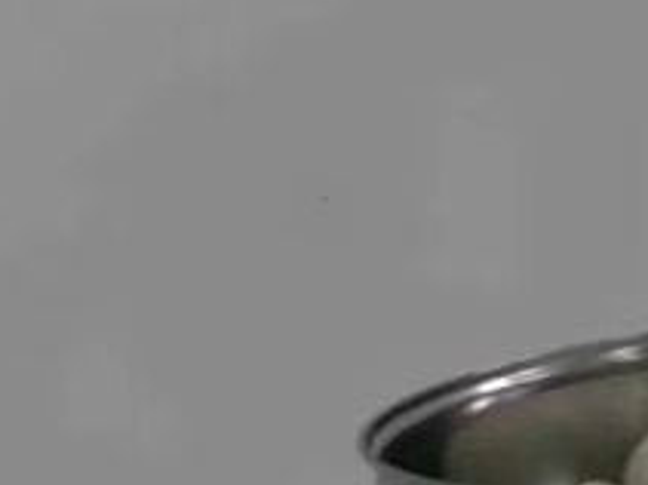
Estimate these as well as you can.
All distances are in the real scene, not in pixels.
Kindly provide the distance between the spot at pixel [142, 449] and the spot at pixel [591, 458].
286 mm

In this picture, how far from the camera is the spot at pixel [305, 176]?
670 mm

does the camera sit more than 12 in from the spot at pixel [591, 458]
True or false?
True

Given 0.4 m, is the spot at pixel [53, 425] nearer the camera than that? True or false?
False

